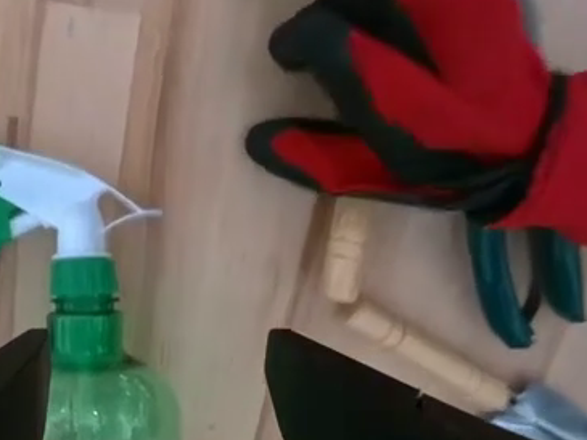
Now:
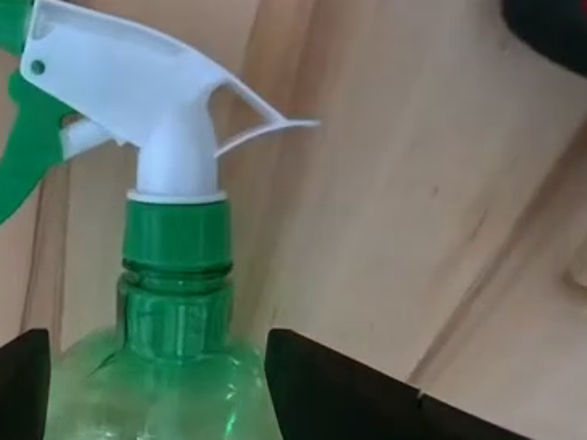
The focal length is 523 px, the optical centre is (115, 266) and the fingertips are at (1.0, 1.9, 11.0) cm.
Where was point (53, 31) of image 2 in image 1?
[7, 164]
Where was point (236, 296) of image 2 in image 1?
[126, 325]
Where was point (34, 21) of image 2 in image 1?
out of view
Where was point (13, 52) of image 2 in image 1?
out of view
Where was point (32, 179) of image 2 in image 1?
out of view
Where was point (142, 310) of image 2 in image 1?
[64, 327]
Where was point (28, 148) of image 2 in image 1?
out of view
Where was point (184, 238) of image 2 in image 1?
[87, 277]
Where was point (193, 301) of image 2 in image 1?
[95, 318]
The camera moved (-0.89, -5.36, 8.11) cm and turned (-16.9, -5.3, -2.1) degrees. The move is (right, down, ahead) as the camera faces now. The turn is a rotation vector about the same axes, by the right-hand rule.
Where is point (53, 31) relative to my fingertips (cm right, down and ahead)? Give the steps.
Match in image 1: (7, 164)
Lens distortion: small
Corrected for the turn = (7, 164) rotated by (16.9, 5.3, 2.1) degrees = (55, -12)
Disparity in y = -12 - 31 = -43 px
Pixels from centre = -12 - 266 = -278 px
Depth = (focal length × move down - pixels from centre × move ahead) / disparity = (523 × (-5.36) - (-278) × 8.11) / (-43) = (-2803.28 - (-2254.58)) / (-43) = -548.7 / (-43) = 12.8 cm
Right of the camera = (x - centre x) × depth / focal length = (53 - 115) × 12.8 / 523 = -1.5 cm
Down from the camera = (y - centre y) × depth / focal length = (31 - 266) × 12.8 / 523 = -5.8 cm
Offset = (right, down, depth) - fingertips = (-1.5, -5.8, 12.8) - (1.0, 1.9, 11.0) = (-2.5, -7.7, 1.8) cm
Between the fingers? no
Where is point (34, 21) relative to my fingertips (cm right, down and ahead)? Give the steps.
Match in image 1: out of view, so can't triangulate
Depth by eye ≈ 12.9 cm
Right of the camera = (x - centre x) × depth / focal length = (34 - 115) × 12.9 / 523 = -2.0 cm
Down from the camera = (y - centre y) × depth / focal length = (21 - 266) × 12.9 / 523 = -6.0 cm
Offset = (right, down, depth) - fingertips = (-2.0, -6.0, 12.9) - (1.0, 1.9, 11.0) = (-3.0, -7.9, 1.9) cm
Between the fingers? no
